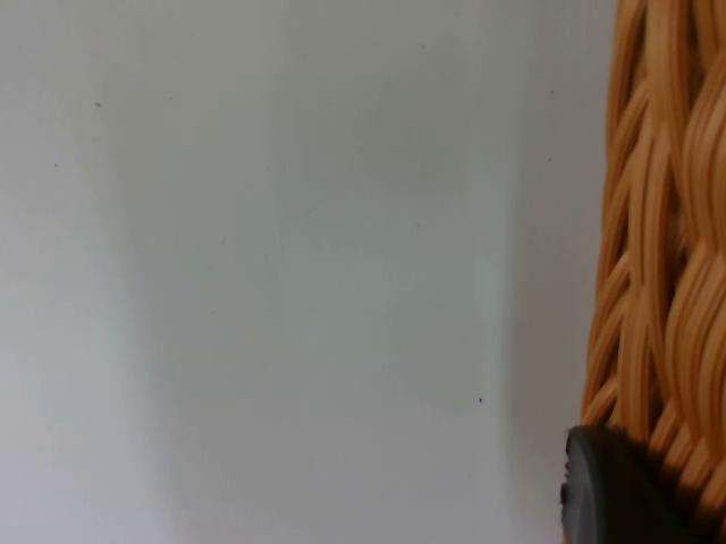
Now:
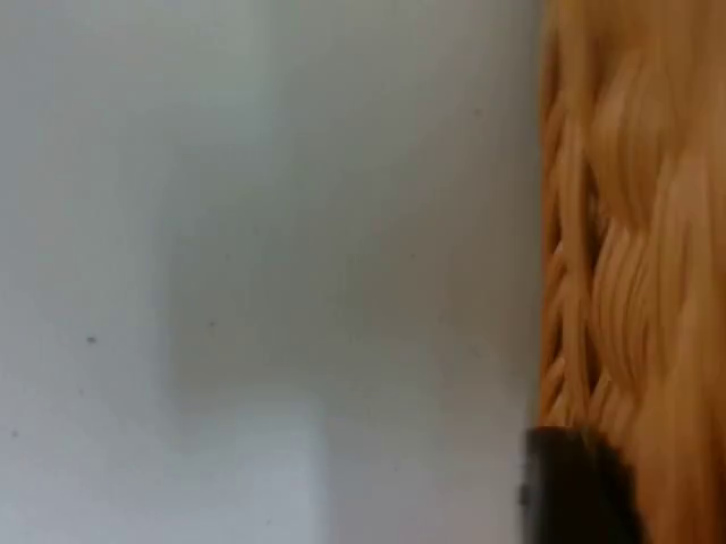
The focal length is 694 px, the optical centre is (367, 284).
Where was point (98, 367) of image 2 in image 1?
[103, 123]
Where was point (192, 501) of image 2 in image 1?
[172, 221]
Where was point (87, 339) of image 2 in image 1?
[96, 104]
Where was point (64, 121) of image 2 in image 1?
out of view
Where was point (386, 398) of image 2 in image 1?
[297, 158]
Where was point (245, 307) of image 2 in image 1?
[194, 87]
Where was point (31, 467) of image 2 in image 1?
[67, 188]
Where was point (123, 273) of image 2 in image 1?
[114, 61]
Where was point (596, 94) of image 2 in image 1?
moved
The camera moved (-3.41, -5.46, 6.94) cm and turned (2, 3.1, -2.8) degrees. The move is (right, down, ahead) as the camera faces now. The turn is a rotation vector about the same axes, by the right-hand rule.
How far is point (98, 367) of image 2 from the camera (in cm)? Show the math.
Same point in image 1: (103, 123)
Lens distortion: small
Without the rotation = (103, 123) rotated by (-2, -3.1, 2.8) degrees = (69, 131)
Disparity in y = 131 - 367 = -236 px
Pixels from centre = 131 - 284 = -153 px
Depth = (focal length * move down - pixels from centre * move ahead) / disparity = (694 * (-5.46) - (-153) * 6.94) / (-236) = (-3789.24 - (-1061.82)) / (-236) = -2727.42 / (-236) = 11.6 cm
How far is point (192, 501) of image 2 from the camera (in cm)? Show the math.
Same point in image 1: (172, 221)
Lens distortion: small
Without the rotation = (172, 221) rotated by (-2, -3.1, 2.8) degrees = (134, 234)
Disparity in y = 234 - 501 = -267 px
Pixels from centre = 234 - 284 = -50 px
Depth = (focal length * move down - pixels from centre * move ahead) / disparity = (694 * (-5.46) - (-50) * 6.94) / (-267) = (-3789.24 - (-347)) / (-267) = -3442.24 / (-267) = 12.9 cm
